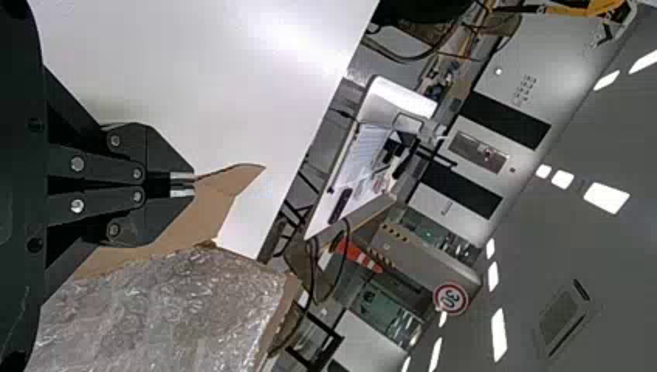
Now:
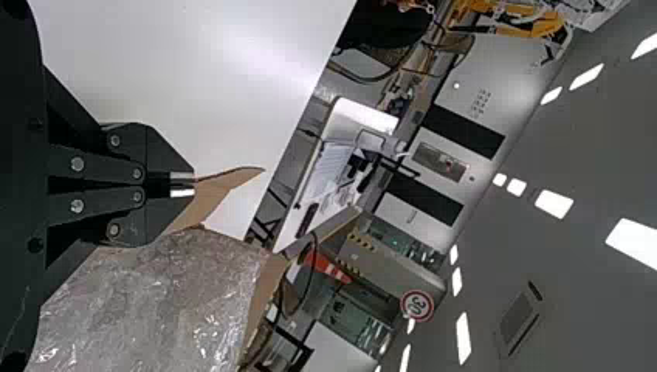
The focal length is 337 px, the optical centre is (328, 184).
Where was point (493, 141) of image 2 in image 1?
[537, 131]
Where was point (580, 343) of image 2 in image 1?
[634, 349]
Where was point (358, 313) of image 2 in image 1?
[389, 304]
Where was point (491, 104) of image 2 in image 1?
[537, 91]
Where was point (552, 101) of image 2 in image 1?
[607, 86]
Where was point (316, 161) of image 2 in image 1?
[351, 144]
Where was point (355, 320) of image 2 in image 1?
[386, 310]
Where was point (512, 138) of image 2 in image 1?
[558, 127]
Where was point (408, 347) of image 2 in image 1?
[439, 341]
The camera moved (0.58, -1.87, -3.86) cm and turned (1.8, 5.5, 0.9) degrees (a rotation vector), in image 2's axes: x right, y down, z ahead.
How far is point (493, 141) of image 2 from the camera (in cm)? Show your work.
In image 1: (537, 131)
Lens distortion: small
Corrected for the turn = (537, 131) rotated by (-1.8, -5.5, -0.9) degrees = (493, 141)
Parallax in x = 493 - 493 = 0 px, too small to triangulate
Estimated depth: about 973.0 cm
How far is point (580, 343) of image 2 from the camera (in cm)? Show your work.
In image 1: (634, 349)
Lens distortion: small
Corrected for the turn = (634, 349) rotated by (-1.8, -5.5, -0.9) degrees = (586, 345)
Parallax in x = 586 - 580 = 6 px, too small to triangulate
Estimated depth: about 266.4 cm
